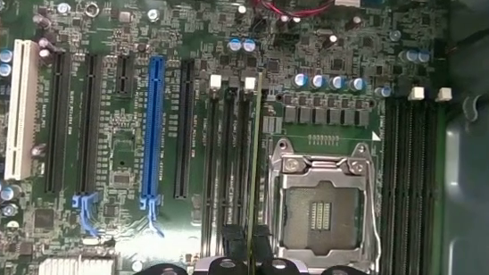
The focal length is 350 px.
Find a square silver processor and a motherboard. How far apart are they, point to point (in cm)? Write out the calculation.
Square silver processor: pixel (321, 215), depth ≈ 24.0 cm
Motherboard: pixel (167, 114), depth ≈ 23.6 cm
Gap across the image ≈ 12.6 cm
Depth gap = 24.0 - 23.6 = 0.4 cm
Total distance = √(gap across the image² + depth gap²) = √(12.6² + 0.4²) = 12.6 cm
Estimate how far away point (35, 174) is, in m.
0.227
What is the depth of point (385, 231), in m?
0.243
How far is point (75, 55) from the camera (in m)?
0.232
